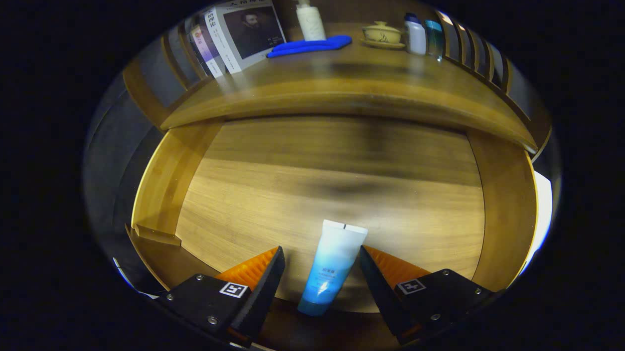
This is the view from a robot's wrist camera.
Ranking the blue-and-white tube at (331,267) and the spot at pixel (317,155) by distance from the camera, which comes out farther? The spot at pixel (317,155)
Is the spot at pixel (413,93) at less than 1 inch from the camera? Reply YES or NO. NO
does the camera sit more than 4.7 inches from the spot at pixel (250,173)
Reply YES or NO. YES
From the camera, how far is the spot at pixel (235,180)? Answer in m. 0.228 metres
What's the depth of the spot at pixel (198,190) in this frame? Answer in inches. 9.3 inches
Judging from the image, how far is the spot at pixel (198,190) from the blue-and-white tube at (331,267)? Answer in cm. 25.4 centimetres
